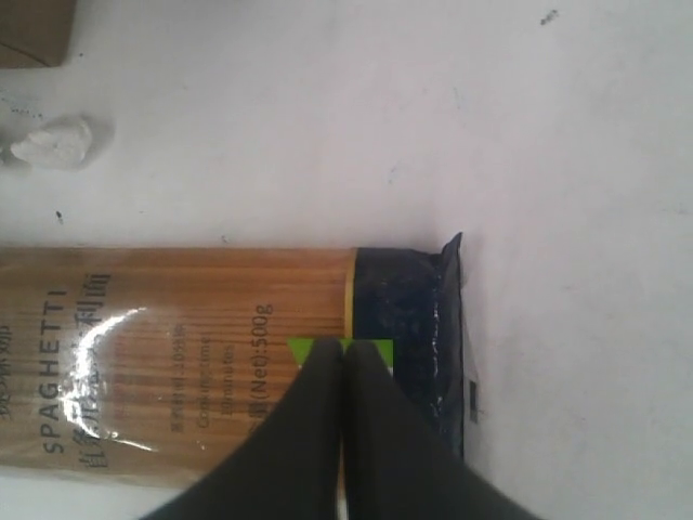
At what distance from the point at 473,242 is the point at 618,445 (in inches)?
3.48

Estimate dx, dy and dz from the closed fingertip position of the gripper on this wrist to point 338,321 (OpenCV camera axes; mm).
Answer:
(-2, -3, 63)

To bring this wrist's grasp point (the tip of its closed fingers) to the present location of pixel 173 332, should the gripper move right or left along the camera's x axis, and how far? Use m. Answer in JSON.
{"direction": "left", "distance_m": 0.061}

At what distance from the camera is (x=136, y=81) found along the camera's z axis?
8.80 inches

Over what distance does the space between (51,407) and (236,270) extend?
84 millimetres

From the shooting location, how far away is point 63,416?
0.196 m

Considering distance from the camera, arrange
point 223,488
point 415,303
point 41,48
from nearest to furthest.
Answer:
point 223,488 → point 415,303 → point 41,48

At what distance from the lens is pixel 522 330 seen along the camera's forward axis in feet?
0.652

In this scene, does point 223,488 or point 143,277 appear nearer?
point 223,488

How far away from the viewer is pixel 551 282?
19.7 cm

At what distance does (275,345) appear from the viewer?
185mm

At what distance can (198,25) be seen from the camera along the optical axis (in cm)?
22.0

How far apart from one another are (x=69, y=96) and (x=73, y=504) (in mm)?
170

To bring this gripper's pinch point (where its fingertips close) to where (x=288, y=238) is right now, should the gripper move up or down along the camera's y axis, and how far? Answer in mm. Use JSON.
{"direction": "up", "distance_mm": 31}

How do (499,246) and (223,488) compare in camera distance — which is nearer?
(223,488)

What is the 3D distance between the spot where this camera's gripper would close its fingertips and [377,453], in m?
0.046

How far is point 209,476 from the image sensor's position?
6.7 centimetres

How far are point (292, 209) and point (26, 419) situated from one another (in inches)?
4.92

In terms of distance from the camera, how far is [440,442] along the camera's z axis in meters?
0.080

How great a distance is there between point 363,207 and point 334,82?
5.1 cm

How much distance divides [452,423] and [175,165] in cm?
14.6

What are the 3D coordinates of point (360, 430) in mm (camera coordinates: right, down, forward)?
(2, 29, 82)

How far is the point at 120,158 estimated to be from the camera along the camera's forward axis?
22.4cm

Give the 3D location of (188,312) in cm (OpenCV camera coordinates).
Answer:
(-5.6, 2.7, 19.3)

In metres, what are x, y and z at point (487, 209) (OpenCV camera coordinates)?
(0.054, -0.010, 0.201)

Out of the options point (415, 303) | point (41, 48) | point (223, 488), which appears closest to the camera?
point (223, 488)

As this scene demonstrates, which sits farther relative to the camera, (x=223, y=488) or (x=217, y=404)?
(x=217, y=404)
